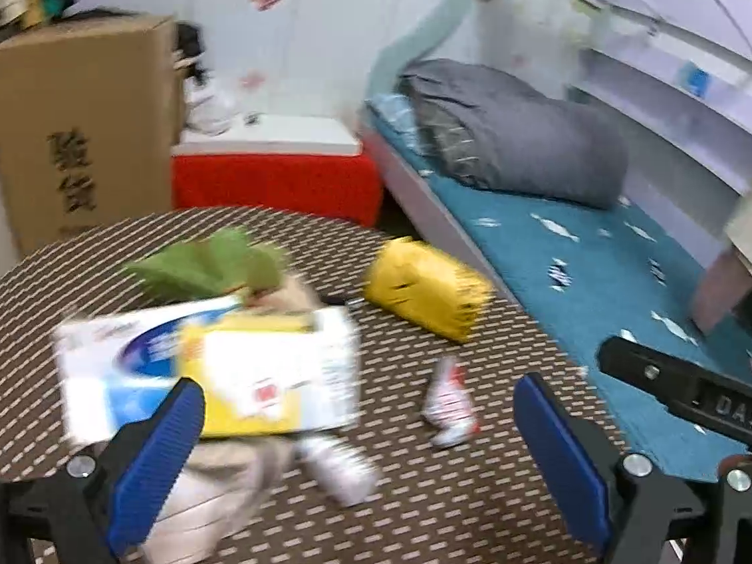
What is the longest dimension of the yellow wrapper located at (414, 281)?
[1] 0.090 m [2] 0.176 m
[1]
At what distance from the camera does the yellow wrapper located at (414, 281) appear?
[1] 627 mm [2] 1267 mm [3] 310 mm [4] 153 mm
[3]
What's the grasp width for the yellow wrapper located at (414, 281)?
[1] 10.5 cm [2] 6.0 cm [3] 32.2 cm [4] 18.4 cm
[2]
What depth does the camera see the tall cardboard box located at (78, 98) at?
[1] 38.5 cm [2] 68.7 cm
[2]
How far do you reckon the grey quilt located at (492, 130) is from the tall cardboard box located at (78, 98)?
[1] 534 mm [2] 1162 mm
[2]
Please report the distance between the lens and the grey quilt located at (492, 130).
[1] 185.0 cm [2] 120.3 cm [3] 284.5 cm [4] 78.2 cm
[2]
